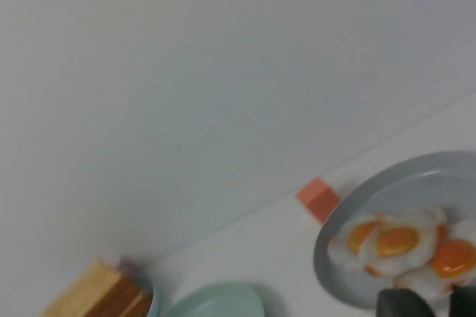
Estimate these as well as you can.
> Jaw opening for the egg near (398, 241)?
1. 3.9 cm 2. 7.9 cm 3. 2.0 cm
2
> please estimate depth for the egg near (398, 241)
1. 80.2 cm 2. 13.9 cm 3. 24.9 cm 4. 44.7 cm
4
